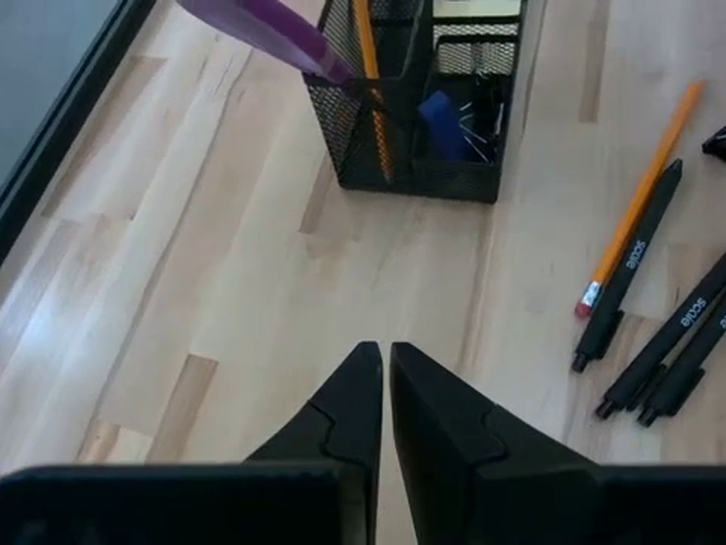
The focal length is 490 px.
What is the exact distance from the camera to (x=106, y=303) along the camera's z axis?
32.5 cm

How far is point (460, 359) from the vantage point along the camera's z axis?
0.896ft

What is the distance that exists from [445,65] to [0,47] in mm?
2750

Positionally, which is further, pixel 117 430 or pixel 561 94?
pixel 561 94

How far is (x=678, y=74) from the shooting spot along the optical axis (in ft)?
1.083

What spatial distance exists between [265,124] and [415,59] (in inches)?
5.59

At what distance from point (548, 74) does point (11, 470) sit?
1.429 ft

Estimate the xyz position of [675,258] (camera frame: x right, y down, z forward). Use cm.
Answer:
(17.3, -0.8, 27.8)

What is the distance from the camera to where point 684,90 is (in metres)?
0.325

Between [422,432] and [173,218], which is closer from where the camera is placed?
[422,432]

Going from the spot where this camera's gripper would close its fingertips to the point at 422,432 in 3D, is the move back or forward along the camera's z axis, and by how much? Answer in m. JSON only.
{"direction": "back", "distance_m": 0.033}

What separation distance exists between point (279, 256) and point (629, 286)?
20.8 centimetres

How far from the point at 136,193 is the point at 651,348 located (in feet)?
1.152

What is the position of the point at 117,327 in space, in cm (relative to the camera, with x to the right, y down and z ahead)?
(-16.3, 3.6, 31.6)

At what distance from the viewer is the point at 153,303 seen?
31.9 centimetres

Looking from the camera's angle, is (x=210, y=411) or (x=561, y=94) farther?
(x=561, y=94)

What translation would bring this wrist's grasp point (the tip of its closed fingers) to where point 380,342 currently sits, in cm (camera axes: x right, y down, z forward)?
(0.5, 2.0, 17.5)

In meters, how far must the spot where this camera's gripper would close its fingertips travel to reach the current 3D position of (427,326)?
0.178

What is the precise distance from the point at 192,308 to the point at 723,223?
12.55 inches

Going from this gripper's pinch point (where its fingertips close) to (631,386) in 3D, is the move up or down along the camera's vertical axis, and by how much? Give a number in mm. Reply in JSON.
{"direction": "down", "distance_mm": 37}

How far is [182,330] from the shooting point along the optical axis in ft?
1.009

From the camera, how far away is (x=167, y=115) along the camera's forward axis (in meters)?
0.395

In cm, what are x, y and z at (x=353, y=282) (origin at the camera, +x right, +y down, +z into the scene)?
(-0.6, 0.6, 30.4)

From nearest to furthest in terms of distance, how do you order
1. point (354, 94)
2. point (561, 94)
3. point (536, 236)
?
1. point (354, 94)
2. point (536, 236)
3. point (561, 94)

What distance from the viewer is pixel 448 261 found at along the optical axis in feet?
0.984

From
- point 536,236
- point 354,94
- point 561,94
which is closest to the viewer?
point 354,94

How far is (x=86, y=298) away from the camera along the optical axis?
0.330 m
